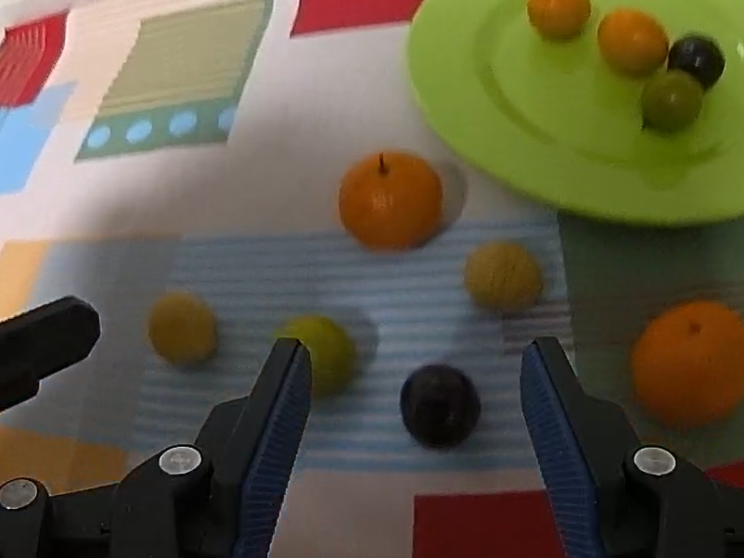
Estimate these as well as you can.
> If someone blew on the green plate at (533, 110) from the side facing the middle of the photo, which way would it drift in the image, left or right?
right
> Say the green plate at (533, 110) is blown leftward. Does it drift toward the edge or the middle of the image?
the middle
